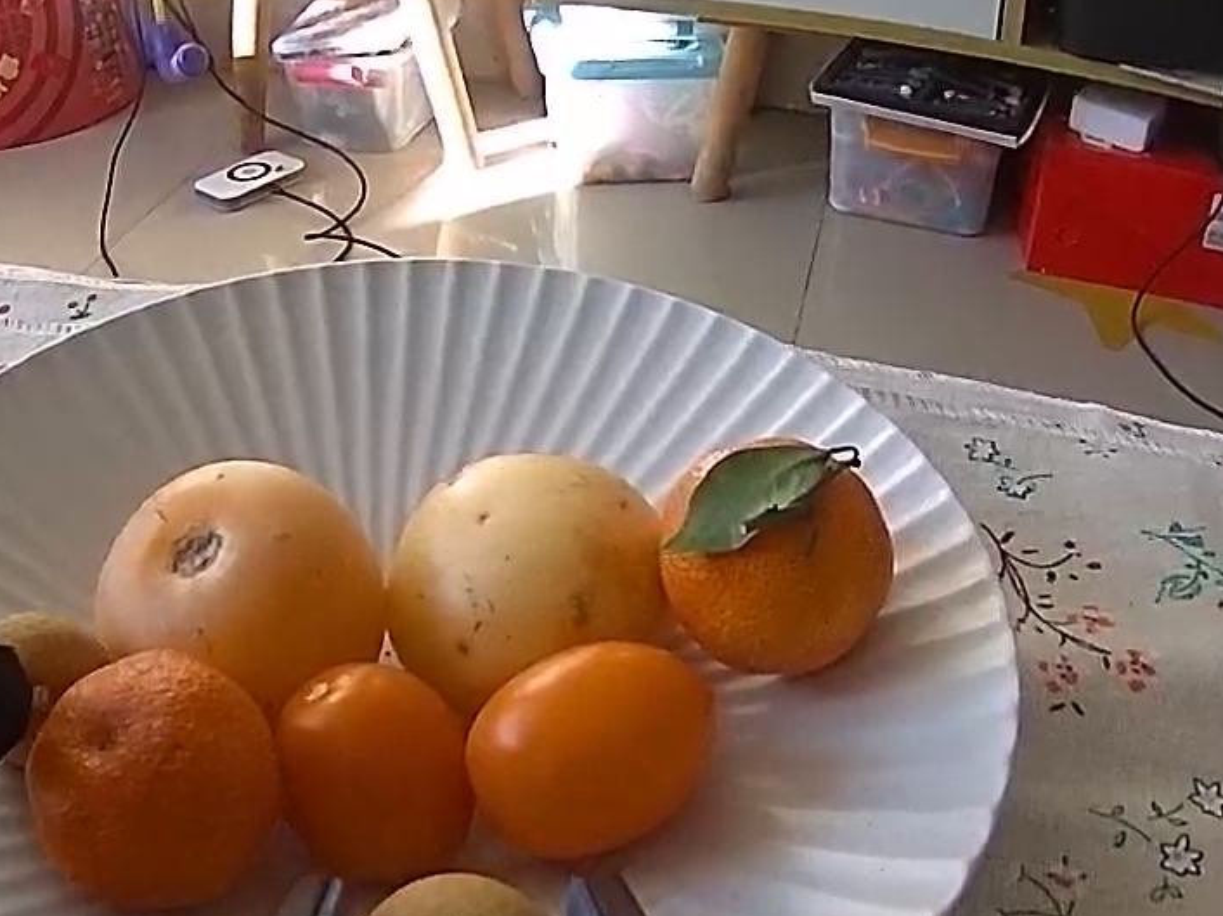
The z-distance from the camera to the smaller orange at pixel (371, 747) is 0.188 m.
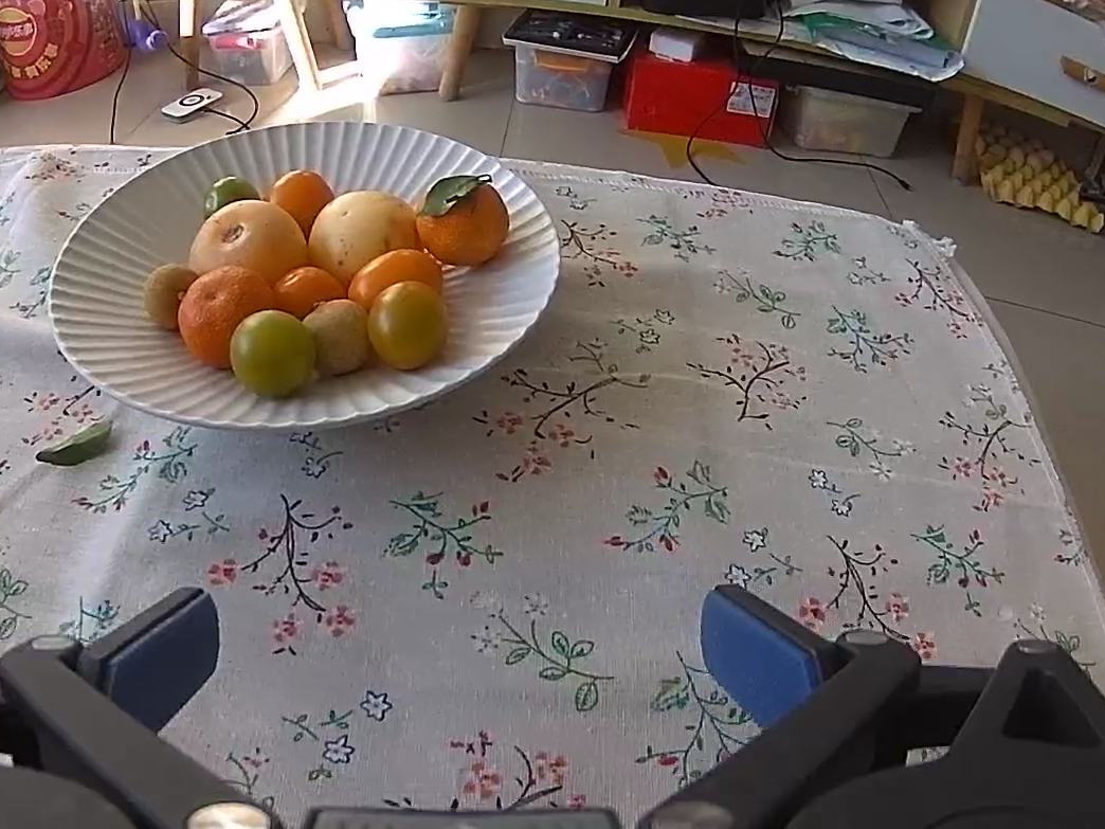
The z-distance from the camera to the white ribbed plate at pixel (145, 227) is 0.335 m.
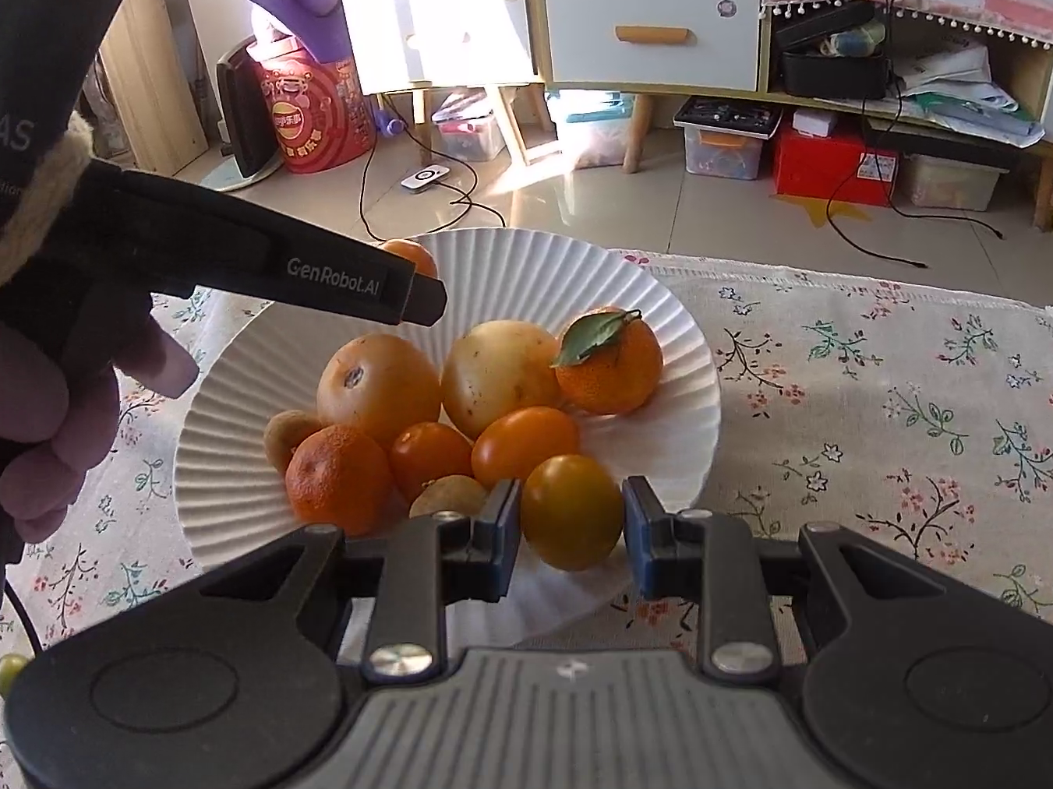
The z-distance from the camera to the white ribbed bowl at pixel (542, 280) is 0.265 m.
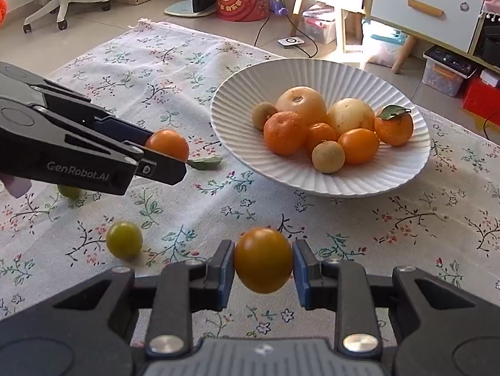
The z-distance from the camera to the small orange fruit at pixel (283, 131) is 0.270 m.
